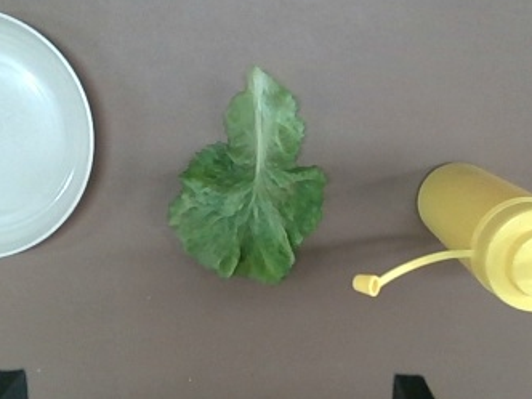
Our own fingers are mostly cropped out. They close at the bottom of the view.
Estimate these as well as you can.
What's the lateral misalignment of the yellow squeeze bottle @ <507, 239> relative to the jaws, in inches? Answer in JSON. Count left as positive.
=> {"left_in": -6.0}
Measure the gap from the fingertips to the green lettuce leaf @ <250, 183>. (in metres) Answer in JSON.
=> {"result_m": 0.330}
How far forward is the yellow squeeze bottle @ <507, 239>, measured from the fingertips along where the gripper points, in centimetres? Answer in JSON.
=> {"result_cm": 17.9}
